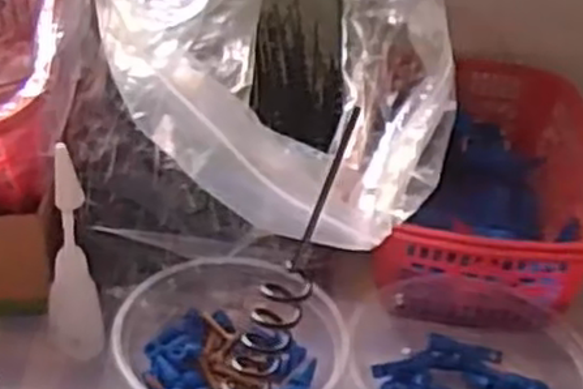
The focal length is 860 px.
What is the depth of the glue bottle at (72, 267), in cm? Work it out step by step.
Edge pixels: (58, 142), (89, 360)
Physical size ≈ 11.7 cm
Size in the image = √((89 − 58)² + (360 − 142)²) = 220 px
Depth = focal length × physical size ÷ size in the image = 860 × 11.7 ÷ 220 = 45.7 cm
